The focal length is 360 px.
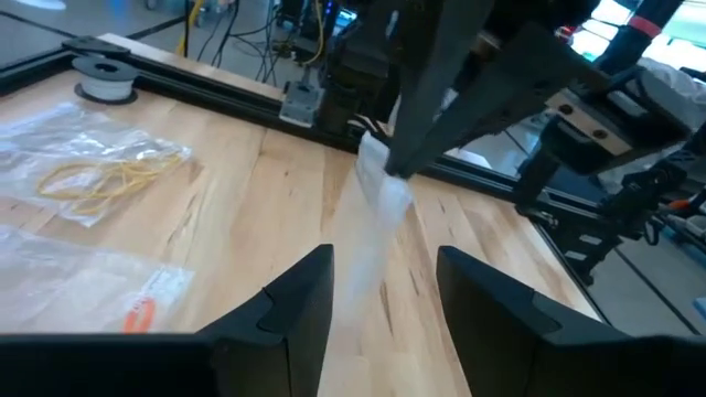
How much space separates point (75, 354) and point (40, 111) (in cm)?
48.5

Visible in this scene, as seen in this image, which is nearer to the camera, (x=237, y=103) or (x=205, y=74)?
(x=237, y=103)

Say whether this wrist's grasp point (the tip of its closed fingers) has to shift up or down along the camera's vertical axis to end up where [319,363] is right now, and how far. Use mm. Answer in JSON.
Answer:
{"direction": "down", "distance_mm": 20}

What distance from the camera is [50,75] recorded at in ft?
1.453

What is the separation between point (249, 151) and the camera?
0.470 meters

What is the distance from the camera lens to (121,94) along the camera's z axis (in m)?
0.452

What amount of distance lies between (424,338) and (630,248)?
3.020 metres

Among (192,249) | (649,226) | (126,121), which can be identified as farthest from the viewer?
(649,226)

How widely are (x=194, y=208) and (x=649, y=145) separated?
34.6cm

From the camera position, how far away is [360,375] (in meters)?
0.267

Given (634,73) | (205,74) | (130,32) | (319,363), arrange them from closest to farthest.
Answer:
(319,363), (634,73), (205,74), (130,32)

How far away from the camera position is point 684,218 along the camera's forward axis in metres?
2.832

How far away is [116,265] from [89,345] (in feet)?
0.932

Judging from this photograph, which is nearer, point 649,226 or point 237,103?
point 237,103

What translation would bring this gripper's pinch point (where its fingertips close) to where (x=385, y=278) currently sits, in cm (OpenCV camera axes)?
(2.0, 5.9, 25.4)

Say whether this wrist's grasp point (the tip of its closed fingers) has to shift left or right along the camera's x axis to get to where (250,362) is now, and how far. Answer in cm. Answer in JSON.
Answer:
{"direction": "left", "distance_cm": 2.3}

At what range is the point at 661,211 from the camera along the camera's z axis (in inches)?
26.28

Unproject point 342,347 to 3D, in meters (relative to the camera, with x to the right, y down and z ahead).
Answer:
(-0.011, 0.115, 0.281)

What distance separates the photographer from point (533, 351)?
6.0 cm

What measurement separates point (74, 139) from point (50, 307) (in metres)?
0.215

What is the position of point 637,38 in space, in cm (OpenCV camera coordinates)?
(38.3, -22.4, 48.1)

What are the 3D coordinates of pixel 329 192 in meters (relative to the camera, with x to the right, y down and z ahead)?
(-0.034, -0.012, 0.458)

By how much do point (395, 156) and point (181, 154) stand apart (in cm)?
34.6

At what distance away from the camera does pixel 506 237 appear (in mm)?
528

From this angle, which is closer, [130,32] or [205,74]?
[205,74]

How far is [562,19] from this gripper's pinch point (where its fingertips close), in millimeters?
123

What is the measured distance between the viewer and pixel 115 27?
2.751 m
